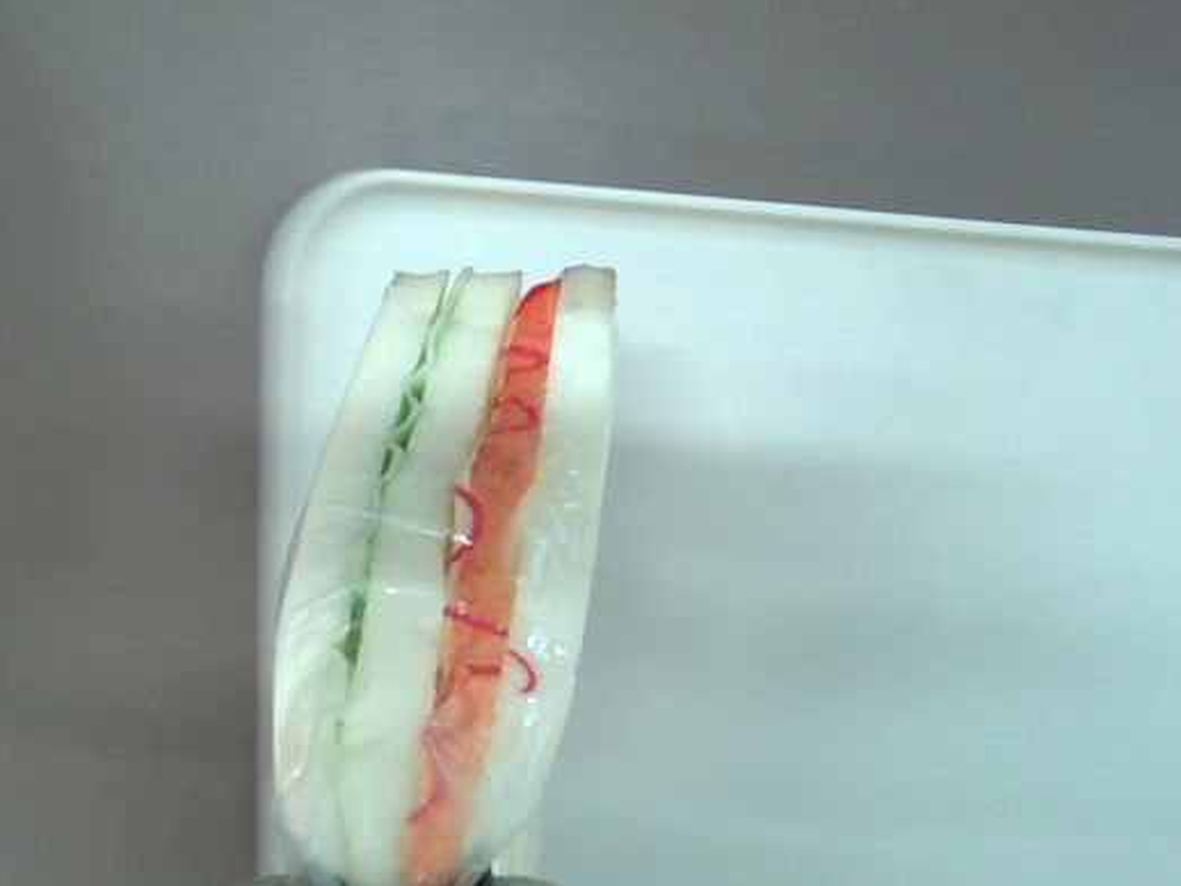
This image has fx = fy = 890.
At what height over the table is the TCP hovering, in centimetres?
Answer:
13.3 cm
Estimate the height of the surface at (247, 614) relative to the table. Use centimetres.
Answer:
0.0 cm
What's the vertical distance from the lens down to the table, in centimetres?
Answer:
27.4 cm
